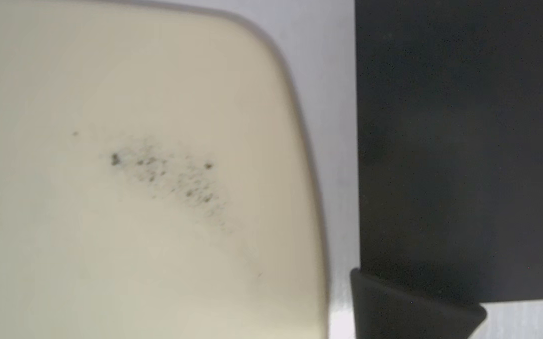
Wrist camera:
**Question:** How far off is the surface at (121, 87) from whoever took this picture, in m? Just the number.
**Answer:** 0.125

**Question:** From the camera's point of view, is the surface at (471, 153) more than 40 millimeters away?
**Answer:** Yes.

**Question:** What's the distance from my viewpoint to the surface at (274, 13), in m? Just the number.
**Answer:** 0.111

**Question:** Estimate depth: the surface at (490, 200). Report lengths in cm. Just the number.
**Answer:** 8.8

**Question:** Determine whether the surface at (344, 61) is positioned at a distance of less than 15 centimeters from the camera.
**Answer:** Yes.

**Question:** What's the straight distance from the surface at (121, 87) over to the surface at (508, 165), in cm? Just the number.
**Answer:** 12.5

